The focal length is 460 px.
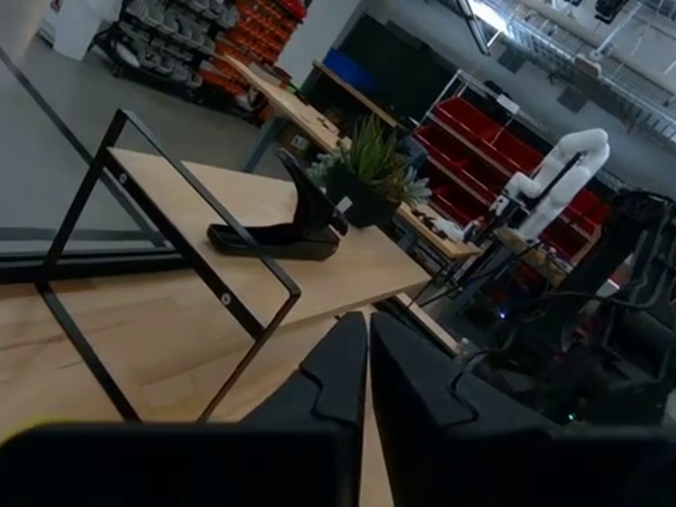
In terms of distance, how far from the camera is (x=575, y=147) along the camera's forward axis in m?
2.215

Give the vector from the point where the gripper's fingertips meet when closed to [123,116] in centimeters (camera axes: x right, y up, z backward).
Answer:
(-16.9, 12.3, -22.9)

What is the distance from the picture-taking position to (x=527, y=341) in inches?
27.58

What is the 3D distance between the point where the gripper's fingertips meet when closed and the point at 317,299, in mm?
255

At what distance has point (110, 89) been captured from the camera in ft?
10.572

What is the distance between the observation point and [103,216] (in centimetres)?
181.5

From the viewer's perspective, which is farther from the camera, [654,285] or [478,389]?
[654,285]

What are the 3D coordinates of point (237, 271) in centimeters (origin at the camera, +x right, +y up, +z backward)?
(-7.1, -1.3, -32.0)

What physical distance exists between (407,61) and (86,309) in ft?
13.794

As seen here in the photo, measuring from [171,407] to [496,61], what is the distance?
14.506 feet

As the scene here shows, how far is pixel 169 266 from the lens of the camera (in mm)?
527

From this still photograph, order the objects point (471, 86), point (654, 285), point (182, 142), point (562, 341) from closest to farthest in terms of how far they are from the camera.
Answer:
point (654, 285) < point (562, 341) < point (182, 142) < point (471, 86)

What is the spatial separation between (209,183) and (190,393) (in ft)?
0.607

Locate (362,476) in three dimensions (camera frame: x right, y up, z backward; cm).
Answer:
(2.4, -21.6, -43.7)

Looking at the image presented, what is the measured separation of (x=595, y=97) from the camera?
12.676 feet

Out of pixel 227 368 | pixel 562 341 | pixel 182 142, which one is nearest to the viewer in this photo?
pixel 227 368

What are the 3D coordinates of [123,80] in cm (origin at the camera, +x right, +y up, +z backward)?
(-167.5, 134.2, -351.0)

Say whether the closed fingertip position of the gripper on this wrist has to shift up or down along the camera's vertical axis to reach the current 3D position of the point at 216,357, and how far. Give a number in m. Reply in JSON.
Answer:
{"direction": "down", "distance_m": 0.085}

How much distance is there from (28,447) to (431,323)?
906 mm

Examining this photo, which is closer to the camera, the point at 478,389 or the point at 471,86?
the point at 478,389

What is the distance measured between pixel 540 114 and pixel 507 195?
207.4 centimetres

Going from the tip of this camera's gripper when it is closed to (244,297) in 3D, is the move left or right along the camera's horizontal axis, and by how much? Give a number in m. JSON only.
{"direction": "left", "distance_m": 0.070}

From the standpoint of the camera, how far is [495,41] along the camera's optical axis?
4.053 m

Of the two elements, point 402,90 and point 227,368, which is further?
point 402,90

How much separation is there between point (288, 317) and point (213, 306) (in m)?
0.237

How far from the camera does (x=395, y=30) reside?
13.678 ft

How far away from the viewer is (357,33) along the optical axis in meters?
4.218
